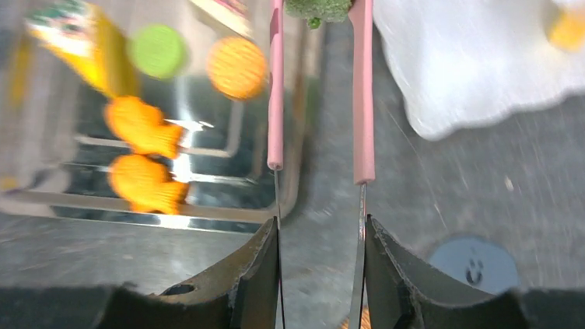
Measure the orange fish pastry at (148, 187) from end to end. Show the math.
Actual size ≈ 6.0 cm
Opposite edges: (110, 169), (181, 204)
Size in the image = √((181 − 110)² + (204 − 169)²) = 79 px
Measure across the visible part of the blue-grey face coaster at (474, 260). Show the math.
Actual size ≈ 7.8 cm
Opposite edges: (438, 246), (519, 281)
Size in the image = √((519 − 438)² + (281 − 246)²) = 88 px
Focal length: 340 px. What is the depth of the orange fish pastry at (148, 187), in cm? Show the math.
Depth = focal length × actual size ÷ size in the image = 340 × 6.0 ÷ 79 = 25.8 cm
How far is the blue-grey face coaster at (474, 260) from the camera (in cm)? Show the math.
Depth = focal length × actual size ÷ size in the image = 340 × 7.8 ÷ 88 = 30.1 cm
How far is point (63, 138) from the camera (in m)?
0.276
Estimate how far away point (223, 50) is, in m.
0.282
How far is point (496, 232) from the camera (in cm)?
29.7
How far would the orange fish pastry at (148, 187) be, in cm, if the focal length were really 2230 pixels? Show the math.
Depth = focal length × actual size ÷ size in the image = 2230 × 6.0 ÷ 79 = 169.4 cm
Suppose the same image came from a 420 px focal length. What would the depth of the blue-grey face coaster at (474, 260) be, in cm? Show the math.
Depth = focal length × actual size ÷ size in the image = 420 × 7.8 ÷ 88 = 37.2 cm
